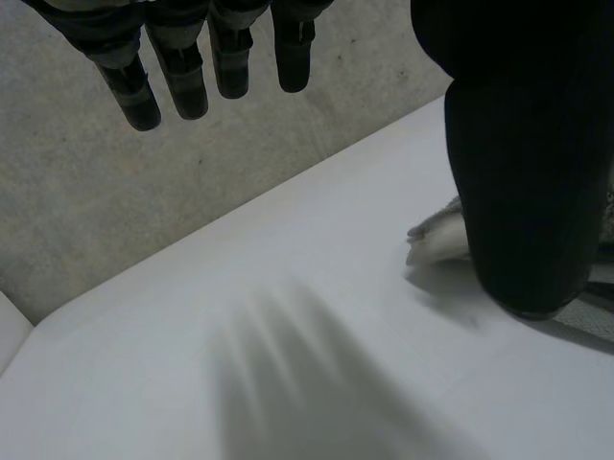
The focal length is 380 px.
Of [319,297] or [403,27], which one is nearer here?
[319,297]

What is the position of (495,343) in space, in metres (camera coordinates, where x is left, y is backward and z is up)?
(-0.096, -0.191, -0.057)

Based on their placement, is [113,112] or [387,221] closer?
[387,221]

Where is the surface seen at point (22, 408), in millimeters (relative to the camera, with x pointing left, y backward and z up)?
(272, -357, -168)

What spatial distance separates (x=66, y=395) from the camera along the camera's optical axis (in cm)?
33.9

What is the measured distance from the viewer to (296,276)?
34.5 cm

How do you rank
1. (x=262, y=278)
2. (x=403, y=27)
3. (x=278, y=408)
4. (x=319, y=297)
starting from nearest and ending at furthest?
(x=278, y=408), (x=319, y=297), (x=262, y=278), (x=403, y=27)

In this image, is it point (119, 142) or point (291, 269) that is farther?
point (119, 142)

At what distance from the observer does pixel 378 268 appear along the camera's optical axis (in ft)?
0.97

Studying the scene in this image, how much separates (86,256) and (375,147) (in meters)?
0.50

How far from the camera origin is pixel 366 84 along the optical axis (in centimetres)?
70.8

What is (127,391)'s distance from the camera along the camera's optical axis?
11.76 inches

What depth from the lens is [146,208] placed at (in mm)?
619

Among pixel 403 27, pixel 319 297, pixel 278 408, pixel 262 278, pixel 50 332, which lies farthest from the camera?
pixel 403 27

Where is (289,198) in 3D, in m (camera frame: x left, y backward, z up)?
(0.029, -0.579, 0.053)

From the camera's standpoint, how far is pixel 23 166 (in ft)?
1.79

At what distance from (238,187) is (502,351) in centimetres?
54.7

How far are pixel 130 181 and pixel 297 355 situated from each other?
0.48 m

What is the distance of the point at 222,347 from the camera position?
0.29 metres

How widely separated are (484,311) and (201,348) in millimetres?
214

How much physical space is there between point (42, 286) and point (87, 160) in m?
0.21

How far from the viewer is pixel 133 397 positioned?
0.945 ft

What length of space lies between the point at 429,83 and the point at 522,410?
72.4cm
